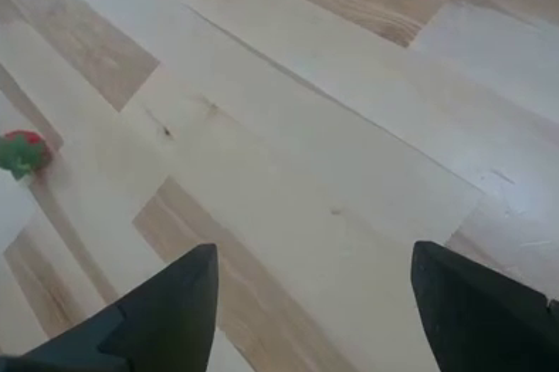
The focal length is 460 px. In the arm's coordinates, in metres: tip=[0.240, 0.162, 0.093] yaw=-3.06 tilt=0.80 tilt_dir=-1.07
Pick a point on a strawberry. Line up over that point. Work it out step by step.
Strawberry: at (20, 154)
Going straight down, the gripper lands at: (397, 302)
Offset right in the picture ≈ -0.247 m
Offset up in the picture ≈ 0.108 m
Picture right, in the arm's axes = (cos(yaw), sin(yaw)) = (cos(-3.06), sin(-3.06)) = (-0.997, -0.082)
Picture up, in the arm's axes = (-sin(yaw), cos(yaw)) = (0.082, -0.997)
Move = offset right × picture right + offset up × picture up = -0.247 × (-0.997, -0.082) + 0.108 × (0.082, -0.997) = (0.255, -0.087) m
Goal = tip + move = (0.240, 0.162) + (0.255, -0.087) = (0.495, 0.075) m
Length of the move = √(0.255² + (-0.087)²) = 0.269 m
Lined up to begin with (within 0.02 m)? 0.269 ≥ 0.02, so no
